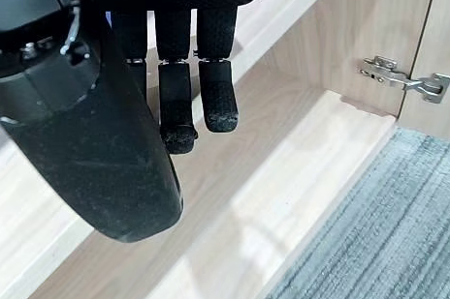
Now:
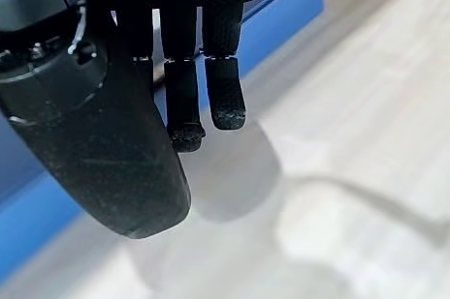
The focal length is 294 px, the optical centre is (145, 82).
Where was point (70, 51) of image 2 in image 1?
moved
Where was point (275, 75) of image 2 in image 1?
out of view
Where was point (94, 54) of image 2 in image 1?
on the gripper
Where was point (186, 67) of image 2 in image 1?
moved
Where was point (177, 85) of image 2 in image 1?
moved
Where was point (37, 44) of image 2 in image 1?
on the gripper
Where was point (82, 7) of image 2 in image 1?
on the gripper
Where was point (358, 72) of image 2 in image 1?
out of view
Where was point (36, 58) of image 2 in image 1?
on the gripper
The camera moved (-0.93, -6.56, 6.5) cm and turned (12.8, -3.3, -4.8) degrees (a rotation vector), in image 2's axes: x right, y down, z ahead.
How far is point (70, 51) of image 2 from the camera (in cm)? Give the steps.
Same point in image 1: it moved, so can't triangulate
Depth ≈ 5.6 cm
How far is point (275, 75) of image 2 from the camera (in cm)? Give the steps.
Same point in image 1: out of view, so can't triangulate
Depth ≈ 24.4 cm
